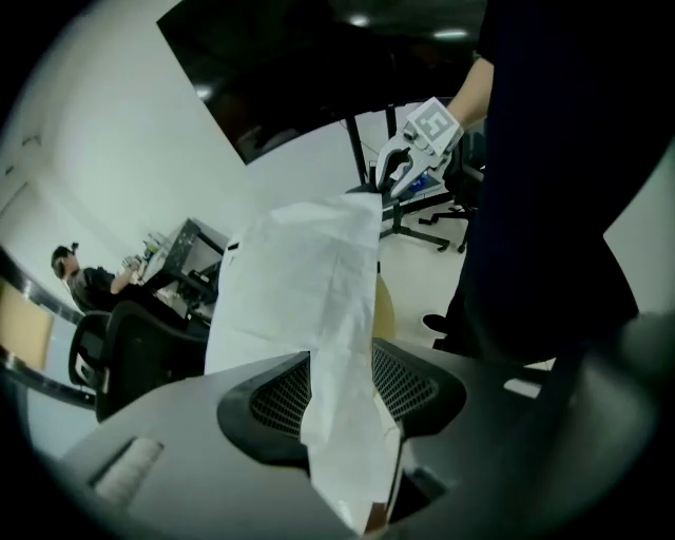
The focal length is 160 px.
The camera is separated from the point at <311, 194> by 1143 millimetres.
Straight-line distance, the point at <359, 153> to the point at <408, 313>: 1016 millimetres.
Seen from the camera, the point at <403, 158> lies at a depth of 279 millimetres.
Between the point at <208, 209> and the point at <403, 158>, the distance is 1382 millimetres.
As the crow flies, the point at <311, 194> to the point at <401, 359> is 1247 millimetres.
